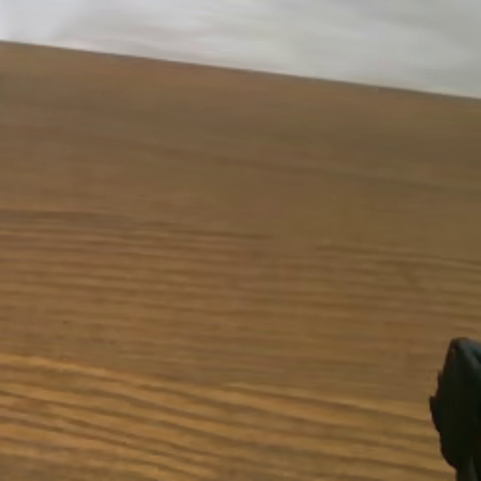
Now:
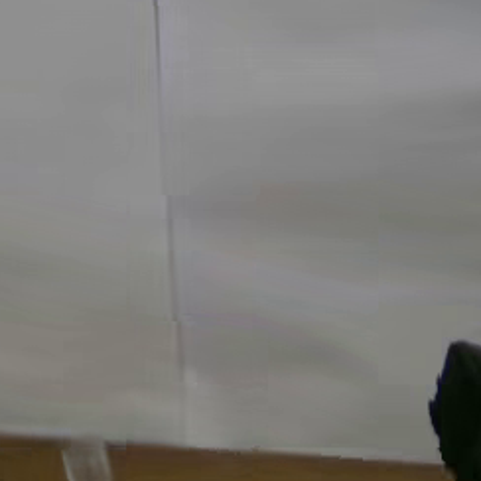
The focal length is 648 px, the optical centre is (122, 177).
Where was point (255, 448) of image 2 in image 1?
[11, 43]
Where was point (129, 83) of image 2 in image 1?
out of view
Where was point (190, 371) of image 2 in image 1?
out of view
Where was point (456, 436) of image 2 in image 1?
on the gripper
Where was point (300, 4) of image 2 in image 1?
out of view
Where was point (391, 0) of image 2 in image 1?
out of view
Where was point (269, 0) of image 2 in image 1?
out of view
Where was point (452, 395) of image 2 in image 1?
on the gripper
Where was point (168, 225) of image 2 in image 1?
out of view
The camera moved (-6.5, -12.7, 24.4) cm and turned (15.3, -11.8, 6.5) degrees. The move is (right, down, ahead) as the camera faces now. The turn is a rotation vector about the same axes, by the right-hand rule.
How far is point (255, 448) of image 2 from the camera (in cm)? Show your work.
Same point in image 1: (11, 43)
Lens distortion: small
With the camera's turn undone = (11, 43) rotated by (-15.3, 11.8, -6.5) degrees = (143, 224)
Disparity in y = 224 - 448 = -224 px
Pixels from centre = 224 - 177 = 47 px
Depth = (focal length * move down - pixels from centre * move ahead) / disparity = (648 * (-12.7) - 47 * 24.4) / (-224) = (-8229.6 - 1146.8) / (-224) = -9376.4 / (-224) = 41.9 cm
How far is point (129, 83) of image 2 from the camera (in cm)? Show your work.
Same point in image 1: out of view, so can't triangulate
Estimated depth: about 36.0 cm
